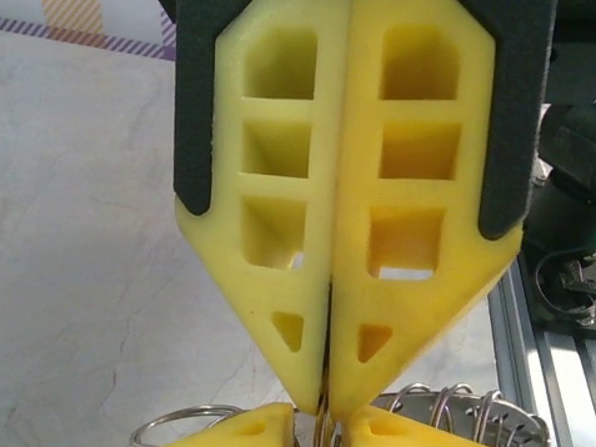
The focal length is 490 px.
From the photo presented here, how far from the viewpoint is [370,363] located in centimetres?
7.1

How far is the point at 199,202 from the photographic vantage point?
0.07 meters

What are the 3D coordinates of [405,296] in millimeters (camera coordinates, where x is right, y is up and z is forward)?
(15, -10, 68)

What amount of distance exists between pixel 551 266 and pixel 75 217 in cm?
38.1

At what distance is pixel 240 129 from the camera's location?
7.3cm

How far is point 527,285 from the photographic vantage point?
37.2 cm

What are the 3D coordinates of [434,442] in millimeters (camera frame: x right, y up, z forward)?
(20, -33, 71)

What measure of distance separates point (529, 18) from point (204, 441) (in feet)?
0.24

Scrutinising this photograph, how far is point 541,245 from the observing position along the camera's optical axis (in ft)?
1.27

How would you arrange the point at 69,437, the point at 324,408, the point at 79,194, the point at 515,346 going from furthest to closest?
the point at 79,194, the point at 515,346, the point at 69,437, the point at 324,408

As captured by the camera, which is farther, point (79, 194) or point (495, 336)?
point (79, 194)

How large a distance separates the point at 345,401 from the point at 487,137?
0.04 m

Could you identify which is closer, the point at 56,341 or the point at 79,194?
the point at 56,341

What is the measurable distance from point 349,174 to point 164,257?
0.32 m

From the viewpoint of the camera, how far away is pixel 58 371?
29.2 cm

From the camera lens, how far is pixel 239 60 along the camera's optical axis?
72mm

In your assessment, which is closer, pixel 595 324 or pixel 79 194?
pixel 595 324

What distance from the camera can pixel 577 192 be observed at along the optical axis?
35.3 cm

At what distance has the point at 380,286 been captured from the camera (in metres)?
0.07

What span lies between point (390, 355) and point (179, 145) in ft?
0.15

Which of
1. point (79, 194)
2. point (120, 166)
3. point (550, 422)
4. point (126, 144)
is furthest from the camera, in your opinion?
point (126, 144)

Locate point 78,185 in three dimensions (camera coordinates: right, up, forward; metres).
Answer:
(-0.190, 0.033, 0.430)

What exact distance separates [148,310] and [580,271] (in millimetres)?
329
